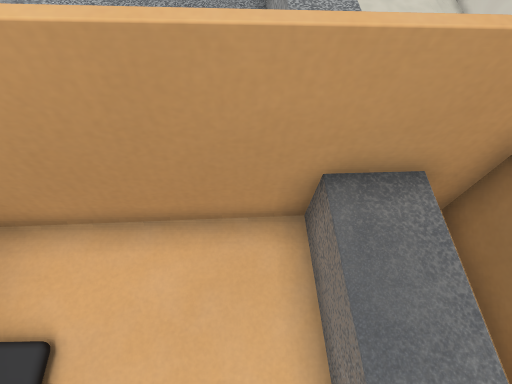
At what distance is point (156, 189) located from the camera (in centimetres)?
32.9

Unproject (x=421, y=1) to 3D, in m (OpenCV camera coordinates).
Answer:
(0.797, -0.917, 1.550)

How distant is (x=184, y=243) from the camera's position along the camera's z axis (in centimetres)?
38.2

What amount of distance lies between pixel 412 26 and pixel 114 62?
18.0cm

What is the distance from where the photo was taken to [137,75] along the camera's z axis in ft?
0.674

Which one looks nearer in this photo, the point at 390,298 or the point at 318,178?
the point at 390,298

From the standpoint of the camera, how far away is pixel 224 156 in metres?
0.288

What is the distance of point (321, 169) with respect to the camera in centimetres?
31.9

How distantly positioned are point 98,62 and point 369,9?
5.329 ft

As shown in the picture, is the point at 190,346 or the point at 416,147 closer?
the point at 416,147

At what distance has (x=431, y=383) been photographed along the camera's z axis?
9.43 inches

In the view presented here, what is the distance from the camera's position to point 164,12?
0.587 ft

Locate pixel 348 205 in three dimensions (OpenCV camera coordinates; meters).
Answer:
(0.089, 0.013, 0.310)

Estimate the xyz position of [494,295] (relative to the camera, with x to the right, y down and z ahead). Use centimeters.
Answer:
(25.7, 11.2, 34.7)

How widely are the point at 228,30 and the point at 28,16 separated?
105mm

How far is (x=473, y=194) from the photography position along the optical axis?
372 mm

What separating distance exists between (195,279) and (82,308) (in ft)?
0.393

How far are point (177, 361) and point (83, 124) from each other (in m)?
0.239

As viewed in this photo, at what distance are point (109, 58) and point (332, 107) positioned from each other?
155 millimetres

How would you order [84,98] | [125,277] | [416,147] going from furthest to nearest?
1. [125,277]
2. [416,147]
3. [84,98]

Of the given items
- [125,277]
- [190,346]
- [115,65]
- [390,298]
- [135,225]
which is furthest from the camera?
[135,225]

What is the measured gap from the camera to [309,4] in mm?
473

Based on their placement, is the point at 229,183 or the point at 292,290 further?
the point at 292,290
